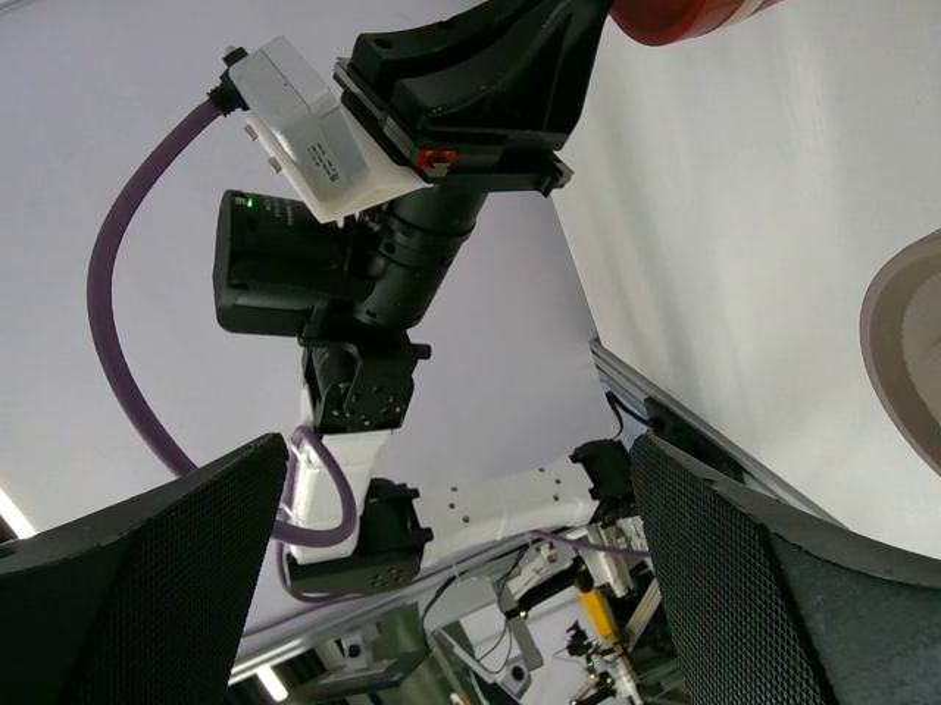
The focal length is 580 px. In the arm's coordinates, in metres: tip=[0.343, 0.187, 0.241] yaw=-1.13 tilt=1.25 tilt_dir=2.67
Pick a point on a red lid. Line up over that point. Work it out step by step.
Red lid: pixel (655, 22)
Where the gripper would land: right of the image
Offset right in the image ≈ -0.132 m
Offset up in the image ≈ -0.092 m
Image right, in the arm's axes = (cos(yaw), sin(yaw)) = (cos(-1.13), sin(-1.13)) = (0.427, -0.904)
Image up, in the arm's axes = (-sin(yaw), cos(yaw)) = (0.904, 0.427)
Move = offset right × image right + offset up × image up = -0.132 × (0.427, -0.904) + (-0.092) × (0.904, 0.427) = (-0.140, 0.080) m
Target = tip + move = (0.343, 0.187) + (-0.140, 0.080) = (0.203, 0.267) m
Length of the move = √((-0.140)² + 0.080²) = 0.161 m
Already lined up (within 0.02 m)? 0.161 ≥ 0.02, so no
